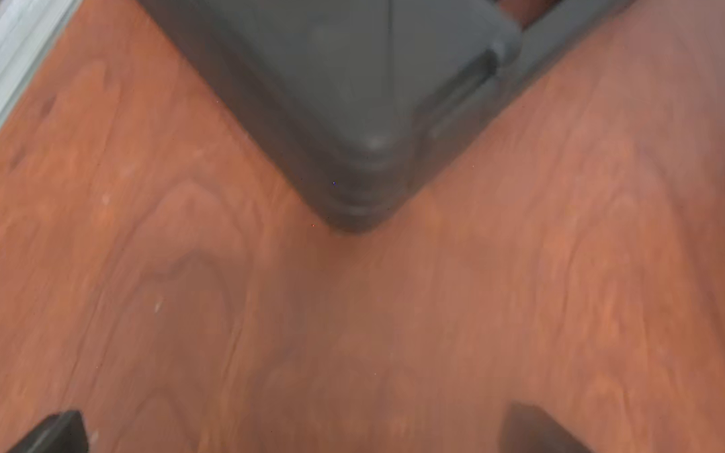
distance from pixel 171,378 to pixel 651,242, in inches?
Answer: 7.5
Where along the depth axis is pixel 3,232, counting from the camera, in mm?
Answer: 178
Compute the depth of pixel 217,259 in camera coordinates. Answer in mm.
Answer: 180
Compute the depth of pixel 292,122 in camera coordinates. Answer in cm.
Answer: 13.1
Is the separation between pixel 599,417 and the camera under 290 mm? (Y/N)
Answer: Y.
